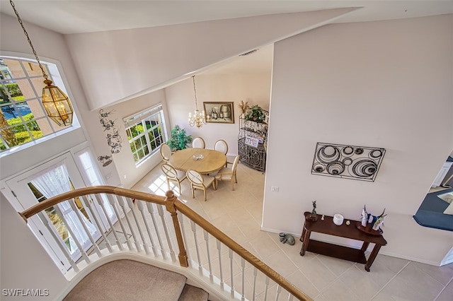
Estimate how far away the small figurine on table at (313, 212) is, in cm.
323.0
